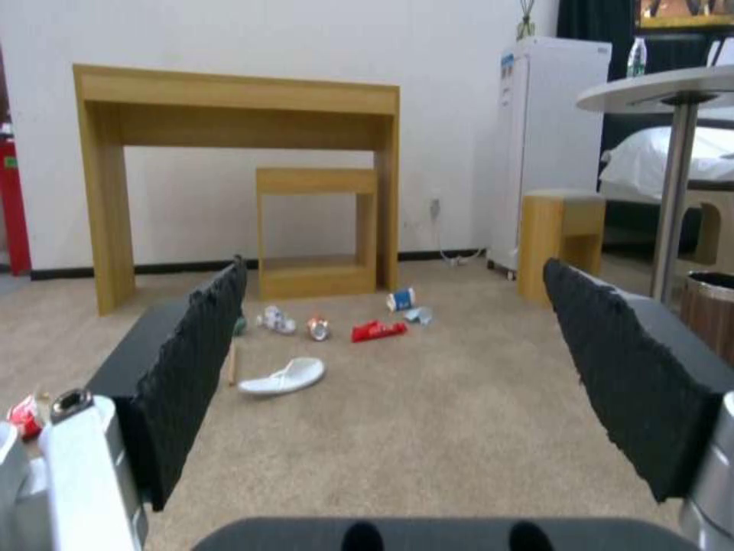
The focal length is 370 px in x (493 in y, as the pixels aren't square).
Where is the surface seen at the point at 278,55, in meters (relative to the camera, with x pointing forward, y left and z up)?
(2.161, 0.525, 0.987)

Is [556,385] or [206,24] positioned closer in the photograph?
[556,385]

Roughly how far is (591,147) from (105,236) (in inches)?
100.35

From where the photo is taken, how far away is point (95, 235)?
4.981ft

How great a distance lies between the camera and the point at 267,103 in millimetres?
1611

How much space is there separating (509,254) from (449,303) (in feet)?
2.067

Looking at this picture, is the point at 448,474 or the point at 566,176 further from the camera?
the point at 566,176

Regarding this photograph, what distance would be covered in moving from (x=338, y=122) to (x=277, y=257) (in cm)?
72.9

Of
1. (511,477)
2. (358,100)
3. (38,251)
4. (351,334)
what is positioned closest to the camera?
(511,477)

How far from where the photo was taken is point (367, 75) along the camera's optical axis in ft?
7.573

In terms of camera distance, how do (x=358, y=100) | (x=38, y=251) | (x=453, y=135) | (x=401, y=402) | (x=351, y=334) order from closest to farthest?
1. (x=401, y=402)
2. (x=351, y=334)
3. (x=358, y=100)
4. (x=38, y=251)
5. (x=453, y=135)

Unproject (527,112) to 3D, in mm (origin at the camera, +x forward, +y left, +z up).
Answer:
(1989, -881, 675)

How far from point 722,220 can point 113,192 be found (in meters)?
2.857

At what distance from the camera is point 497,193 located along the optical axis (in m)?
2.243

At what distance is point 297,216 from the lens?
2300 mm

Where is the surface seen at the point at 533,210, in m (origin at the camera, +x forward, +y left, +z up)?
(1.797, -0.824, 0.244)

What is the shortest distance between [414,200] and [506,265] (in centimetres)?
69.5

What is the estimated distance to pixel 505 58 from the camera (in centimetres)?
211.7

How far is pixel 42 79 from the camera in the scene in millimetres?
1887

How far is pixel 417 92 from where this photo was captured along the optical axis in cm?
240.7

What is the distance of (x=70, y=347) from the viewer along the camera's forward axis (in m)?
1.279

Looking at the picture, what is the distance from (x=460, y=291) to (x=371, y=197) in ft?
1.980

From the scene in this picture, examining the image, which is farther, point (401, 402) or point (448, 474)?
point (401, 402)
